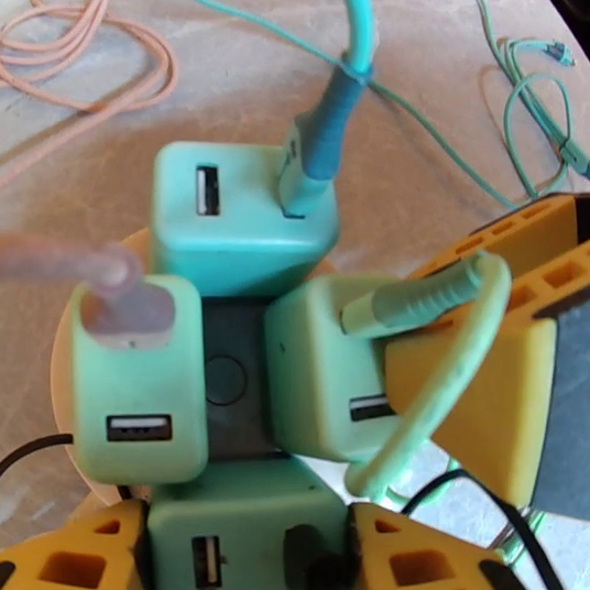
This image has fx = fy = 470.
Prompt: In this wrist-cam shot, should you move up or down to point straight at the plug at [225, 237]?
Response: up

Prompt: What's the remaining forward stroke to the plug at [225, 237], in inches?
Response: 1.1

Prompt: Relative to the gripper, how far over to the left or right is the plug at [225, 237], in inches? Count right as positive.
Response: -0.2

